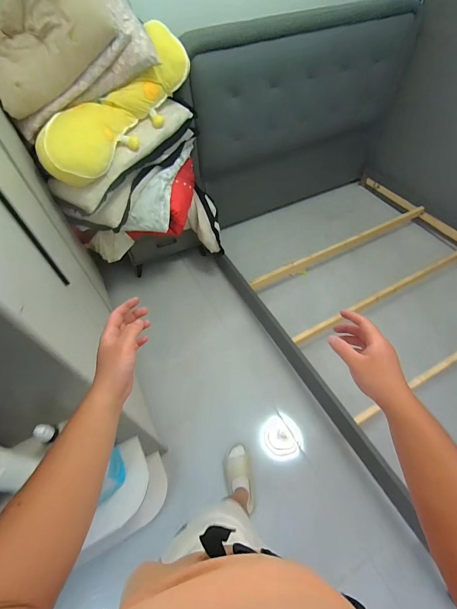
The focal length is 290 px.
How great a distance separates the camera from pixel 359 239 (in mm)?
1834

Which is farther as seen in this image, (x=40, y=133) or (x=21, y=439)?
(x=40, y=133)

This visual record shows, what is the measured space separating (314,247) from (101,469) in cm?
208.8

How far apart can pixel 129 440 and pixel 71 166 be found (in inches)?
38.72

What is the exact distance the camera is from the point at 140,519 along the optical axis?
1.034 m

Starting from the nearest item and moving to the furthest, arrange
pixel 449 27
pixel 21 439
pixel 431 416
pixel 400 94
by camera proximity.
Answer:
pixel 431 416 → pixel 21 439 → pixel 449 27 → pixel 400 94

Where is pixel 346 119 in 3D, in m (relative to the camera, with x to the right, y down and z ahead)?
(0.794, -1.242, 1.966)

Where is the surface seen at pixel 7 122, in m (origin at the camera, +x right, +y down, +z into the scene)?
(-0.754, -0.621, 0.996)

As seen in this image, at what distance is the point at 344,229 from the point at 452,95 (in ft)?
2.998

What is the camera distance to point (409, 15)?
4.815ft

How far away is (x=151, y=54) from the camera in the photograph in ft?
3.459

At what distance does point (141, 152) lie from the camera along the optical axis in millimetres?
1213

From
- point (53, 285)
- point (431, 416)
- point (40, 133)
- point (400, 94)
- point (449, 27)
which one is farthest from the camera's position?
point (400, 94)

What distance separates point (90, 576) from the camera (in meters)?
0.857

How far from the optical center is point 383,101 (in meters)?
1.838

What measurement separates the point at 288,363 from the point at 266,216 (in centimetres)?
109.0

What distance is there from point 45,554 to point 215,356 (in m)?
1.324

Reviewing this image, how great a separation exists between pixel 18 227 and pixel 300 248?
184.6 centimetres

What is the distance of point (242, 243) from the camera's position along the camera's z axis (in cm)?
207.6

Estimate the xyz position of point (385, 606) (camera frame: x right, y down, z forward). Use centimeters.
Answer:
(52.6, 101.3, 98.1)

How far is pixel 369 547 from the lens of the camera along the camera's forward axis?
1.074 metres

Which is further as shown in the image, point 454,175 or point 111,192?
point 454,175
